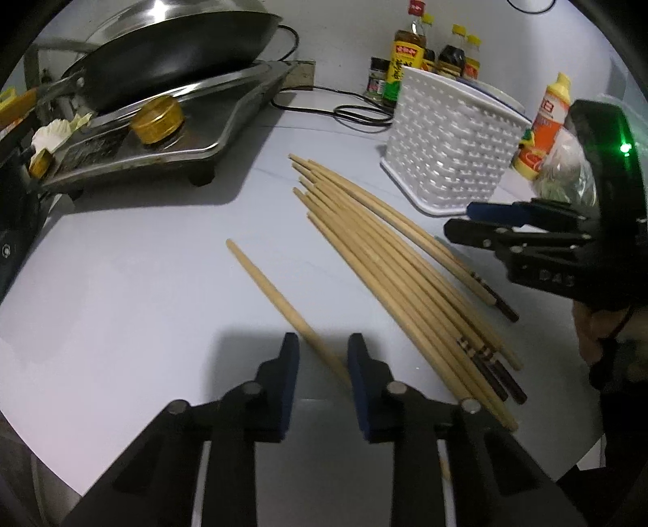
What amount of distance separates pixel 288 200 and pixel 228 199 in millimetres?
53

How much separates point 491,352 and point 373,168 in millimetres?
209

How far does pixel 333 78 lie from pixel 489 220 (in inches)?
19.88

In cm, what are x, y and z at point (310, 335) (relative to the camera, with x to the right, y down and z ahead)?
(-0.6, 3.3, 13.4)

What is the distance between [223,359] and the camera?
0.403 ft

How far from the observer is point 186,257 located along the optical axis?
0.526ft

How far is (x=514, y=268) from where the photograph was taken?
0.10 metres

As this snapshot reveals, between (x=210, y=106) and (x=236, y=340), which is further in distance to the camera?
(x=210, y=106)

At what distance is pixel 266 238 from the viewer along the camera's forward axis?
17.4cm

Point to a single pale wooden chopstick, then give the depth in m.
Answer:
(283, 302), 0.145 m

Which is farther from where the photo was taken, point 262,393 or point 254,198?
point 254,198

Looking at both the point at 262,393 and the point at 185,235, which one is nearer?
the point at 262,393

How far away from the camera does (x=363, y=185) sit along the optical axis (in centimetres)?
22.2

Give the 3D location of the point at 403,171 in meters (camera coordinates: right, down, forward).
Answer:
(0.079, -0.100, 0.213)

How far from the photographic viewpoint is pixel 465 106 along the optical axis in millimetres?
119

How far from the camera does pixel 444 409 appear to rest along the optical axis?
2.57 inches

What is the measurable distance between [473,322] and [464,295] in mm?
25

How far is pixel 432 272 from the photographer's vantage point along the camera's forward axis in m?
0.16
